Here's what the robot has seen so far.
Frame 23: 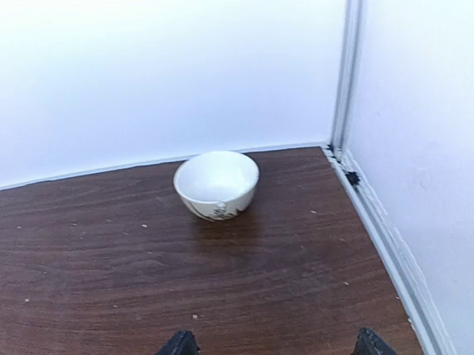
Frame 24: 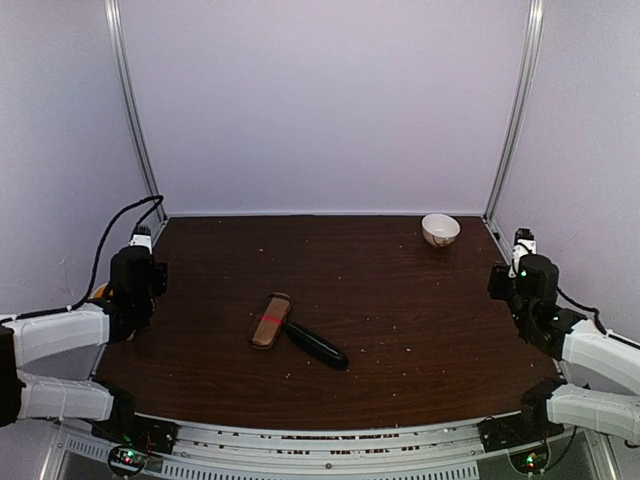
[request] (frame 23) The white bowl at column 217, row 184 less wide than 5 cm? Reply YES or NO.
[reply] NO
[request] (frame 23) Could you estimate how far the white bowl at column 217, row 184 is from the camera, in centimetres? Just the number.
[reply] 42.8
